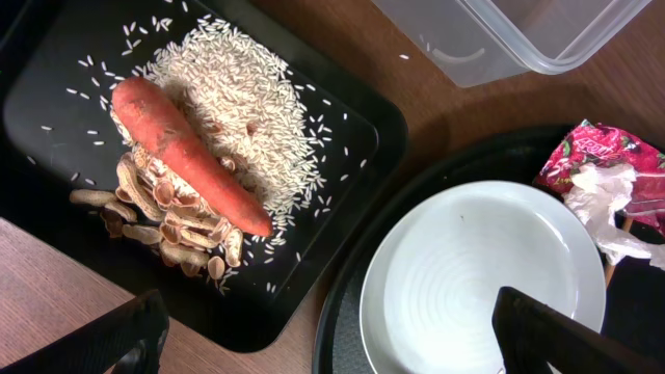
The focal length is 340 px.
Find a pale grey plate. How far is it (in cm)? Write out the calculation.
Location: (478, 281)
Edge pixels: (365, 277), (604, 277)
Size in the image = 604 - 365 = 239 px
Physical size ≈ 18.5 cm
Distance from the camera = focal length × physical size / size in the image = 340 × 18.5 / 239 = 26.3 cm
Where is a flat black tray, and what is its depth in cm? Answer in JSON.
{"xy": [62, 62], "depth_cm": 22.8}
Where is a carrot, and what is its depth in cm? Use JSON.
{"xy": [187, 156], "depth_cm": 20.6}
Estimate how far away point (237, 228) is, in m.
0.24
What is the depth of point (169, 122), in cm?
20.3
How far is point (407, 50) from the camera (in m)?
0.25
